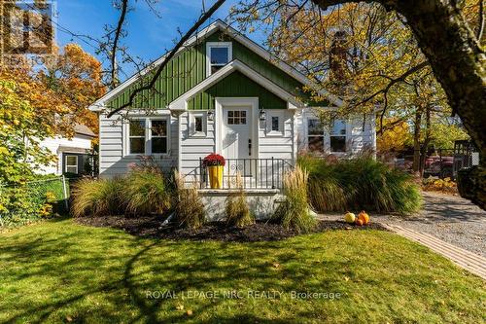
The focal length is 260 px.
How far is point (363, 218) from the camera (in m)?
6.445
